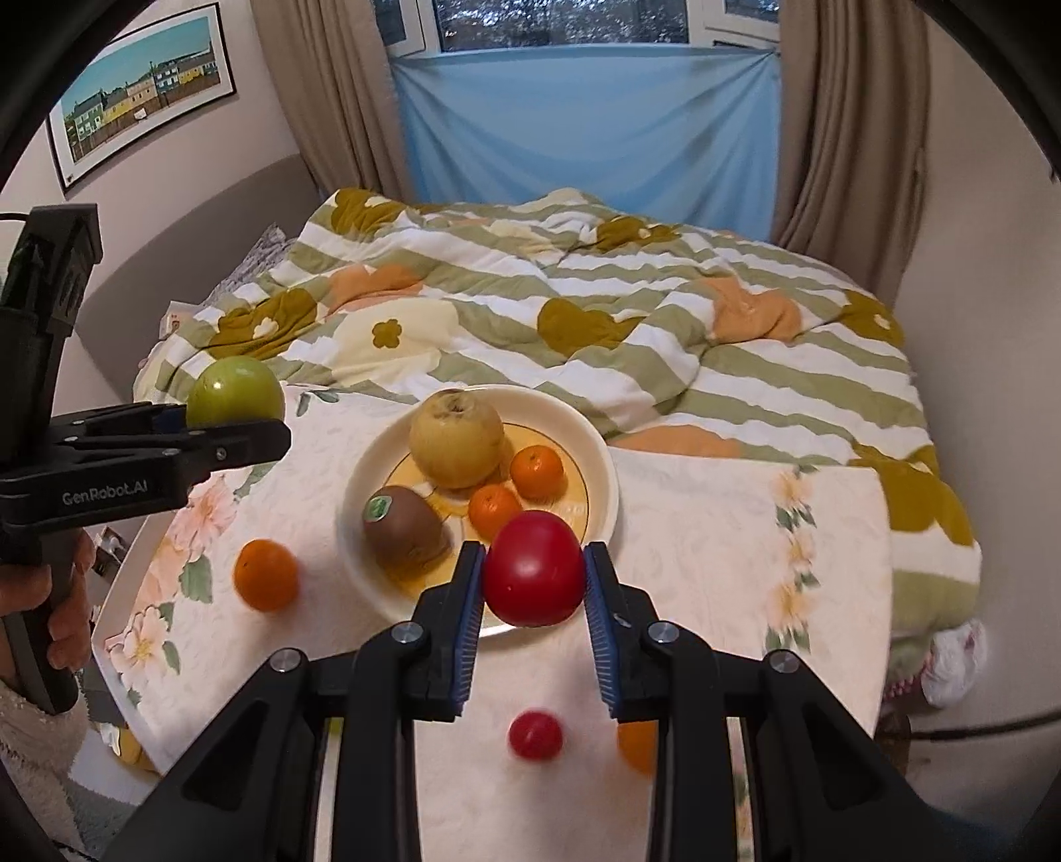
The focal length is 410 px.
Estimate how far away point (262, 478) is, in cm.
34.9
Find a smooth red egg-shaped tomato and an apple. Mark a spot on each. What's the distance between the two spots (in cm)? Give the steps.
Smooth red egg-shaped tomato: at (536, 567), depth ≈ 10.1 cm
Apple: at (455, 435), depth ≈ 27.2 cm
Difference across the image ≈ 6.7 cm
Depth difference = 27.2 − 10.1 = 17.1 cm
Total distance = √(difference across the image² + depth difference²) = √(6.7² + 17.1²) = 18.4 cm
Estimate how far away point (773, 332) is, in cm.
66.8
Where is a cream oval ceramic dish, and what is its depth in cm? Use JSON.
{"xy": [536, 417], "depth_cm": 32.8}
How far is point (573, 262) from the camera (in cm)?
91.7
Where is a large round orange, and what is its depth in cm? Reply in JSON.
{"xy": [266, 569], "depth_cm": 24.3}
